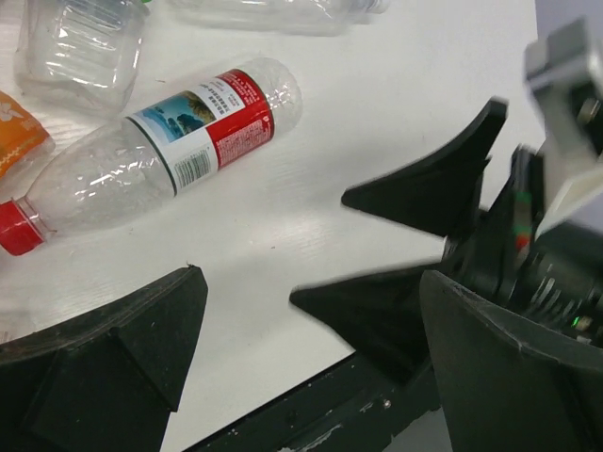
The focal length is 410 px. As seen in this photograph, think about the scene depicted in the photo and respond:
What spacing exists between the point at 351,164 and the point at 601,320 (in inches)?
11.34

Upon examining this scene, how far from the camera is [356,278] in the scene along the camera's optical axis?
0.674ft

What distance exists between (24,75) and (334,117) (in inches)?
10.31

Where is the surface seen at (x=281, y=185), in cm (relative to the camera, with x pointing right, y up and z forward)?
(-1.9, 3.8, 39.0)

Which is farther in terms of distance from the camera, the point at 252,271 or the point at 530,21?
the point at 530,21

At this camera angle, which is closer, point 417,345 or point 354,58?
point 417,345

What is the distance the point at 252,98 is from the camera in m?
0.302

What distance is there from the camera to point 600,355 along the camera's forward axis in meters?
0.069

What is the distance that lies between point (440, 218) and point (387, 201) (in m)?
0.037

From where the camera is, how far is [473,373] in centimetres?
9.2

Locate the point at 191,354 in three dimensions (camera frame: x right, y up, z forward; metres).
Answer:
(-0.037, -0.043, 0.138)

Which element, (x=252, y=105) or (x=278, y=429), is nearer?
(x=252, y=105)

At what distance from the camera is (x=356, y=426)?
0.459 m

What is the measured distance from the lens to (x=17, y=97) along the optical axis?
0.280 meters

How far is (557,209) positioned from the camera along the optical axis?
16.0 centimetres

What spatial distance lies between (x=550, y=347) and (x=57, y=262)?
313 mm

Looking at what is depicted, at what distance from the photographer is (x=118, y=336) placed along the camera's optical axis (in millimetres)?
91

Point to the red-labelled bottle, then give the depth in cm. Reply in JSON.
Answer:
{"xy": [166, 150], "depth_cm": 27.1}
